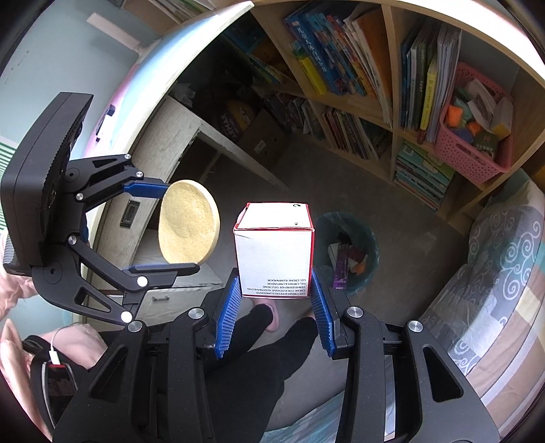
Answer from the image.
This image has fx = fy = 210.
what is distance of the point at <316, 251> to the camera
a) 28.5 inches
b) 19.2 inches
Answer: a
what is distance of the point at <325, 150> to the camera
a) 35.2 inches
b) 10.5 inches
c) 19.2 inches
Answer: a
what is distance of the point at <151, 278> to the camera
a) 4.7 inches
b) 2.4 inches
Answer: a
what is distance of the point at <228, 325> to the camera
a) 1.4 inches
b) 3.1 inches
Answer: b
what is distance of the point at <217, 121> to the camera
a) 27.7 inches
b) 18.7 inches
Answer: a
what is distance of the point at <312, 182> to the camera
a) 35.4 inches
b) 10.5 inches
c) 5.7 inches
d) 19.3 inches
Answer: a
